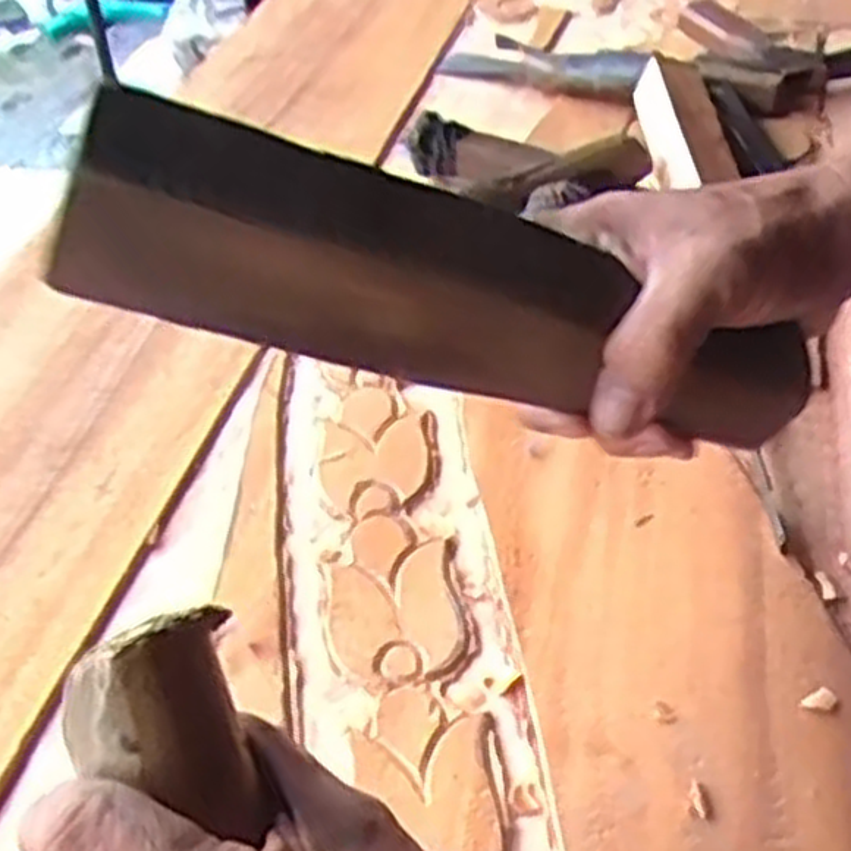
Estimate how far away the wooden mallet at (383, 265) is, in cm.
36.0
